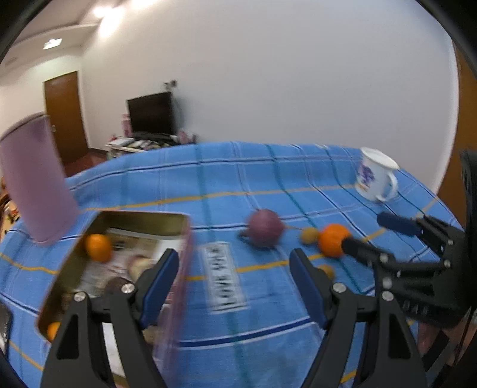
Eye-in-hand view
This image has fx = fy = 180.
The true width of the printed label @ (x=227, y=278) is four centimetres.
